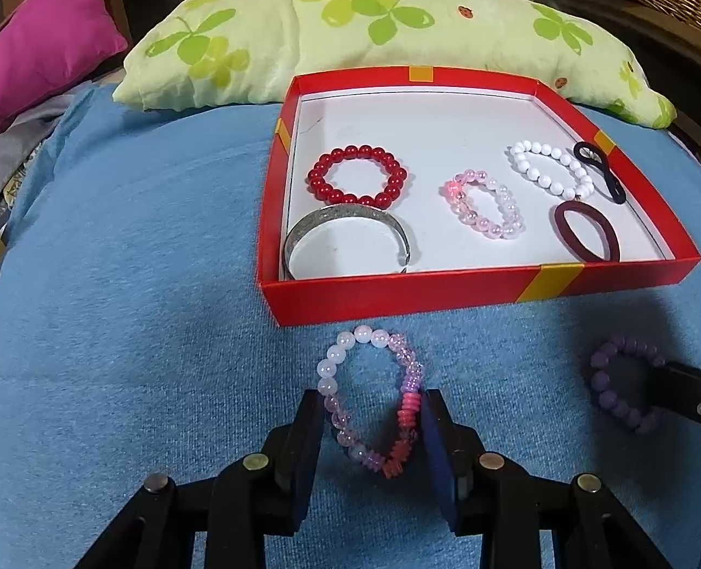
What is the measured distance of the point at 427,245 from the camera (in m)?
0.168

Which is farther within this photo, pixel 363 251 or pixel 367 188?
pixel 367 188

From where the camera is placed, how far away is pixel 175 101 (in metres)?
0.307

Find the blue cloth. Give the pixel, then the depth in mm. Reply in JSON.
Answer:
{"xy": [124, 321], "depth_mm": 156}

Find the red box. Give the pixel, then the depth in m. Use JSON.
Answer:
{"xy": [478, 294], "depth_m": 0.136}

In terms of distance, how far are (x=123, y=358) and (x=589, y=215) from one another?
0.290 metres

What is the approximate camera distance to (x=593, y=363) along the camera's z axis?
123 mm

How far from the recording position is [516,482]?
6.2 cm

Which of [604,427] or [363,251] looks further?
[363,251]

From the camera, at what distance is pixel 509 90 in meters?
0.292

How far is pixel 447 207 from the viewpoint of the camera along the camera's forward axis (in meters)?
0.184

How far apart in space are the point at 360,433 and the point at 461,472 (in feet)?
0.182

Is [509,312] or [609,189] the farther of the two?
[609,189]

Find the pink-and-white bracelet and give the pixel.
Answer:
[369,395]

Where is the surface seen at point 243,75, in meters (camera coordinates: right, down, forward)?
(-0.114, -0.221, 0.287)

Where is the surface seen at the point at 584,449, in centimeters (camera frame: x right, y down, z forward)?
(9.9, 6.8, 10.2)

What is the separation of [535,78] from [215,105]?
0.368m

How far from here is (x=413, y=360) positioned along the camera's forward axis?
13.2cm

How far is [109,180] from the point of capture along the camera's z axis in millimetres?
265

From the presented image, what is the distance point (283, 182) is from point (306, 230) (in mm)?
39
